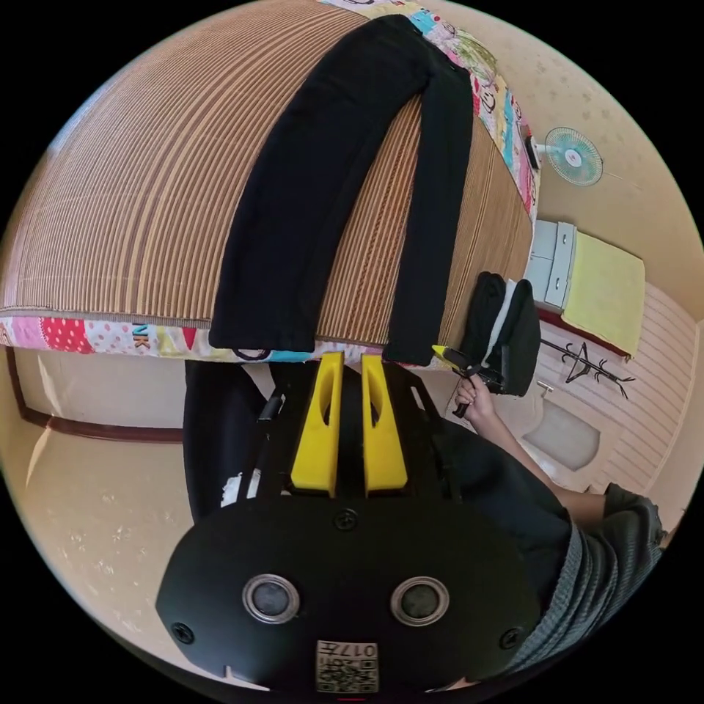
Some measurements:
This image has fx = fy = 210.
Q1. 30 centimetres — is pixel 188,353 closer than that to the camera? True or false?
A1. true

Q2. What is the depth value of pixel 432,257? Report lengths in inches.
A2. 13.1 inches

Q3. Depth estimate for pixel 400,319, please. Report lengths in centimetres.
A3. 35.1 centimetres

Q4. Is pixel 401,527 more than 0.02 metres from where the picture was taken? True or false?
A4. true

